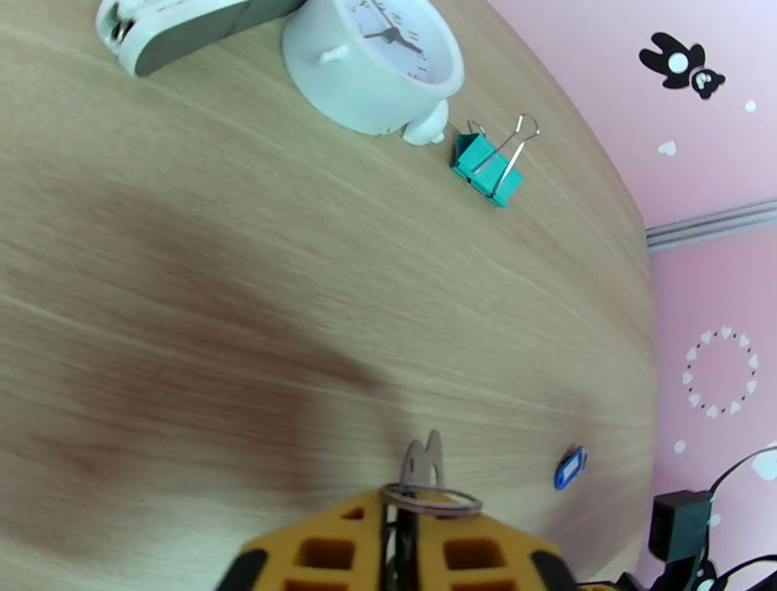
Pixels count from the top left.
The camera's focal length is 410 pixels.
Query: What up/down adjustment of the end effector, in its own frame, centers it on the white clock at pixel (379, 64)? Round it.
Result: The gripper's vertical error to the white clock at pixel (379, 64), expressed in its own frame, is 4 in up.
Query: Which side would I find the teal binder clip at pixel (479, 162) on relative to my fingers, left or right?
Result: Looks like right.
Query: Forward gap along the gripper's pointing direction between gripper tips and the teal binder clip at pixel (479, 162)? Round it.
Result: About 7 in, forward only.
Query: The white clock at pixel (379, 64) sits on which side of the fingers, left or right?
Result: Hmm, left.
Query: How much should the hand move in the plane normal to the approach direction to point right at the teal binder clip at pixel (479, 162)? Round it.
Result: It's 2 in to the right and 2 in up.
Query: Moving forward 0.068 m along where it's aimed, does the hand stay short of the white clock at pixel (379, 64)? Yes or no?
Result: Yes
